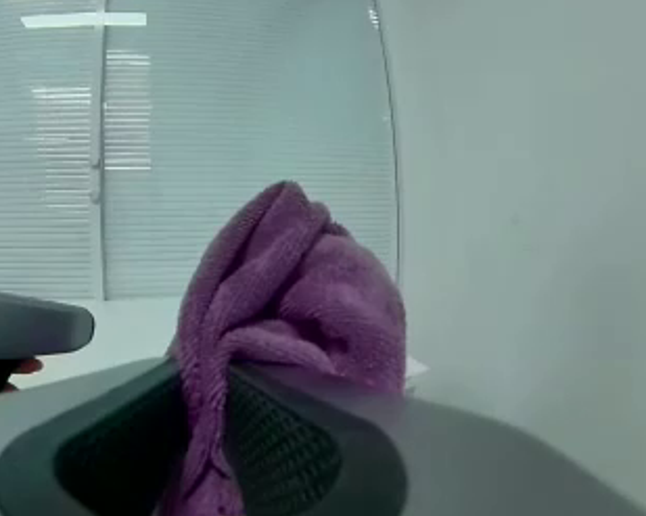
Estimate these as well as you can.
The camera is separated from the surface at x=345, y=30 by 111.3 cm.
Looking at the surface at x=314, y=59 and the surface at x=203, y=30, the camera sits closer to the surface at x=203, y=30.
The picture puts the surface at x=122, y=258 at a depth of 85.0 cm.
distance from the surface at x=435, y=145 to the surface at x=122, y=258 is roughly 116.8 cm
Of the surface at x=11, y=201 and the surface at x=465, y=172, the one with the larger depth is the surface at x=465, y=172.
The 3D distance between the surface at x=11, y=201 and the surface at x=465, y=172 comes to 149.0 cm.
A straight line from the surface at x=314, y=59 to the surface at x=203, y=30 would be 43.0 cm long.
